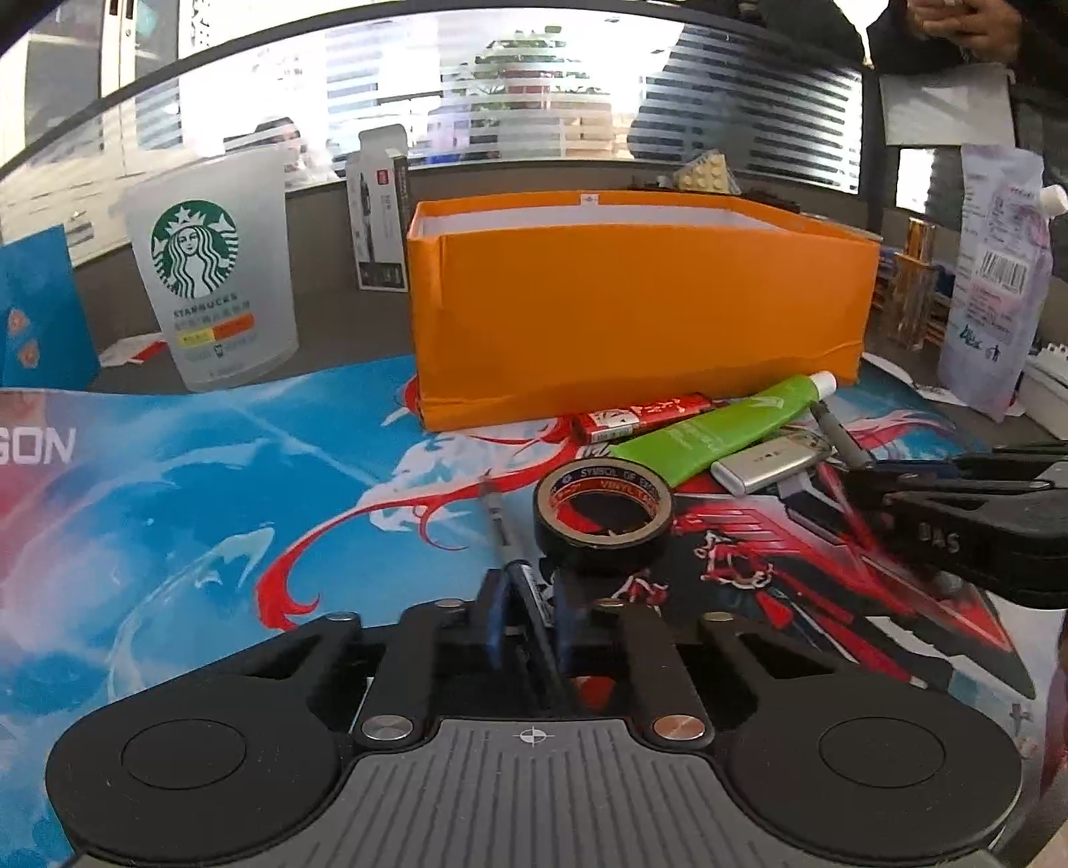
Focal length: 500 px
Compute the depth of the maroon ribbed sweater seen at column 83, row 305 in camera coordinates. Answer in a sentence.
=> I can't see the maroon ribbed sweater here.
Where in the image do you see a black tape roll, and how far from the camera (in cm)?
=> column 605, row 515, 20.6 centimeters
